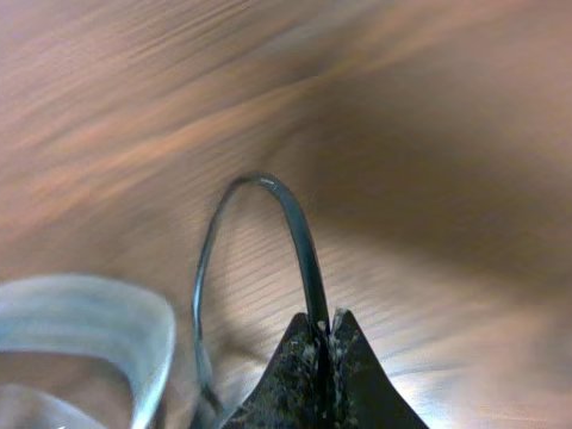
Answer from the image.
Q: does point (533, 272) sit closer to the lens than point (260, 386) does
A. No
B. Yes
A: A. No
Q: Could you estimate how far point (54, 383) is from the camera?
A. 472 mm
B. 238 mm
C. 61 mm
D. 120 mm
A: B. 238 mm
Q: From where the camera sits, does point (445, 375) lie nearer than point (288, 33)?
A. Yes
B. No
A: A. Yes
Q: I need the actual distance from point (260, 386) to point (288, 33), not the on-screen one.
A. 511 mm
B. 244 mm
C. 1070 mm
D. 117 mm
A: B. 244 mm
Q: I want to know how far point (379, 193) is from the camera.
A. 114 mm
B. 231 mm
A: B. 231 mm
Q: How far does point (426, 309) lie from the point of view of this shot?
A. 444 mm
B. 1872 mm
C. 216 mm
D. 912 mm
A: C. 216 mm
